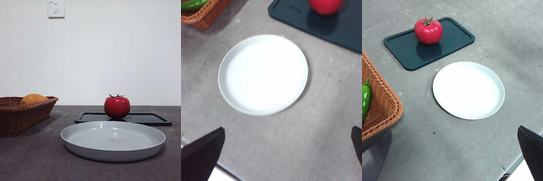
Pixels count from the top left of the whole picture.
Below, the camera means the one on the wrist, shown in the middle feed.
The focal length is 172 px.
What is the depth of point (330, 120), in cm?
32.6
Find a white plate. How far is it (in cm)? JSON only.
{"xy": [262, 74], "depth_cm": 36.7}
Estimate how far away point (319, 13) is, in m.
0.399
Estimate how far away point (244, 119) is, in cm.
33.7
